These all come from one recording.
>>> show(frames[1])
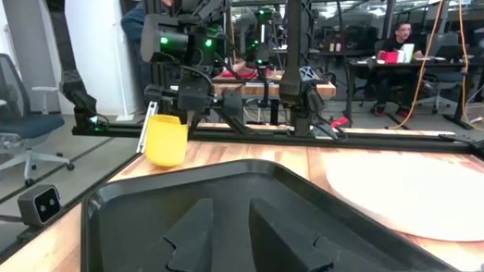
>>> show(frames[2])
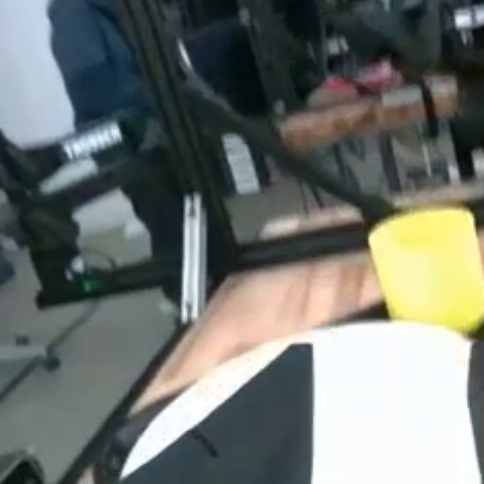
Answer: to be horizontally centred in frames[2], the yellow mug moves left.
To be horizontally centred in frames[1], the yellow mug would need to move right.
